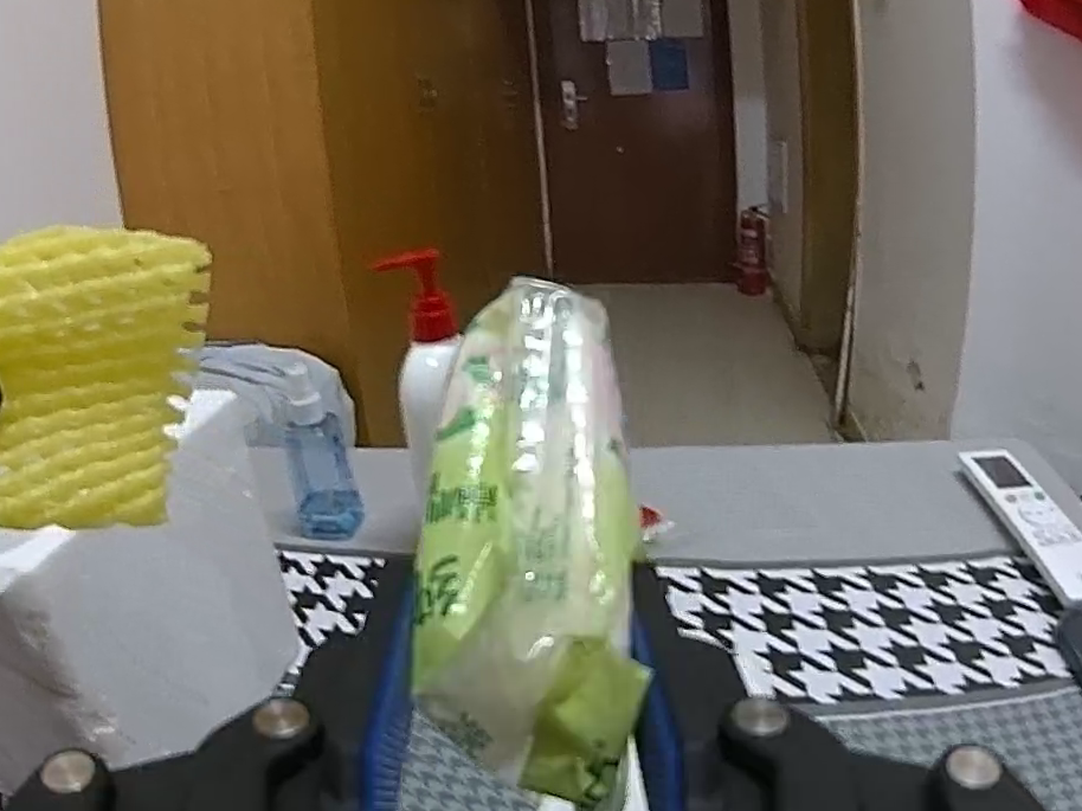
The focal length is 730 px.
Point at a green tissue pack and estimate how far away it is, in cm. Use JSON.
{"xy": [528, 523], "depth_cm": 10.4}
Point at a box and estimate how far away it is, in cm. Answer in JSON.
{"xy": [66, 630], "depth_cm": 21.4}
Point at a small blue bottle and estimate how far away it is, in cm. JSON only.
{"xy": [315, 464], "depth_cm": 49.3}
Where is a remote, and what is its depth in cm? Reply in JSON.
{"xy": [1037, 523], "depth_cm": 38.9}
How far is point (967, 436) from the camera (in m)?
1.265
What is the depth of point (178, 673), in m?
0.278
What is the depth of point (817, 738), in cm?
7.3
